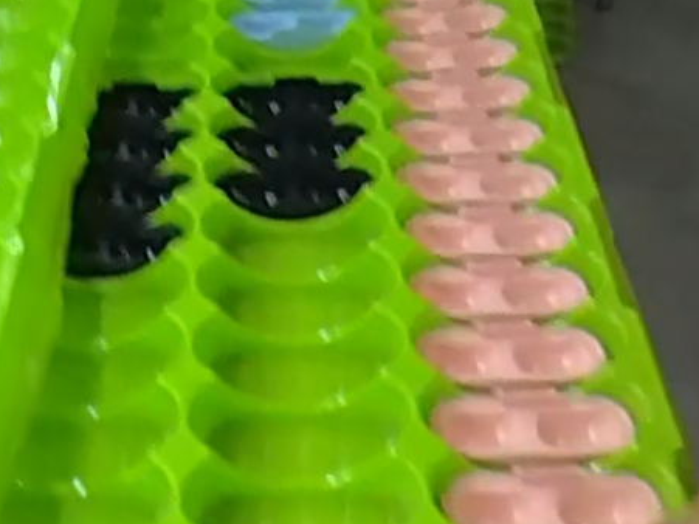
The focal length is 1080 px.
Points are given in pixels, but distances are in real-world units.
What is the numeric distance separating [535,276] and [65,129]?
0.193 meters

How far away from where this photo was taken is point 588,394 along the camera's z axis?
370 millimetres

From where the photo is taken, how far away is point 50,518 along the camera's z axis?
13.36 inches

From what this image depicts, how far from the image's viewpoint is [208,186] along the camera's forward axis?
0.429 m

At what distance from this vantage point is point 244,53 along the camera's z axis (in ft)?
1.675

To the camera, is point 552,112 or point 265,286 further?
point 552,112

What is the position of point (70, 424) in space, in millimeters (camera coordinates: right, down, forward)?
(-96, 56, 370)

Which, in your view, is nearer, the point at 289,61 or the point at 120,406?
the point at 120,406

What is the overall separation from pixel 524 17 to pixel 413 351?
0.680ft

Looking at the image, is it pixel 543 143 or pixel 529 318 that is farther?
pixel 543 143

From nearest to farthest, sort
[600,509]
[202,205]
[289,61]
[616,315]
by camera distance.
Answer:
[600,509], [616,315], [202,205], [289,61]

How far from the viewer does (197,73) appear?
1.600ft

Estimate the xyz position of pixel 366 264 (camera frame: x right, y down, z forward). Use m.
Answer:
(0.006, 0.001, 0.409)

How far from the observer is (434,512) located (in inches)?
12.80

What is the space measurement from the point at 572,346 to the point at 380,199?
0.093 m

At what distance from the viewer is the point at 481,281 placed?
408 millimetres

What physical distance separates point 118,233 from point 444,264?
128mm

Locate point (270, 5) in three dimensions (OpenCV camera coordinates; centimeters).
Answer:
(-4.0, -12.9, 53.7)

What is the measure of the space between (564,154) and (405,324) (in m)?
0.112

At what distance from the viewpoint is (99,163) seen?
17.63 inches

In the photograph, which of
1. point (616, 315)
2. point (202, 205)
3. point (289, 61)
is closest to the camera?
point (616, 315)

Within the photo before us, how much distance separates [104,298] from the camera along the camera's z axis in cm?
40.5

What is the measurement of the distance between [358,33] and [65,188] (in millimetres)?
172
